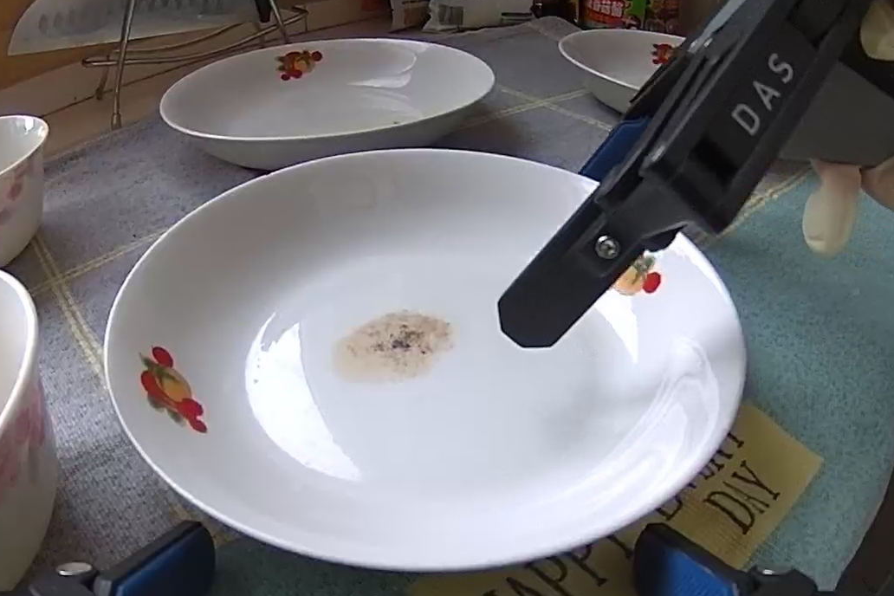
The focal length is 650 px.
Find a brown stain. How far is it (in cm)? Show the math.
Position in the image: (396, 346)
Opposite edges: (336, 346), (452, 346)
Size in pixels = 452 - 336 = 116 px
Real size ≈ 3.7 cm
Distance from the camera = focal length · real size / size in pixels = 650 · 3.7 / 116 = 20.7 cm
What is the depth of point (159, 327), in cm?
18.5
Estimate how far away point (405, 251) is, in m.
0.242
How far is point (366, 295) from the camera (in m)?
0.224
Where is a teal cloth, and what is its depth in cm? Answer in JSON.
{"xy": [838, 335], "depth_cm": 22.1}
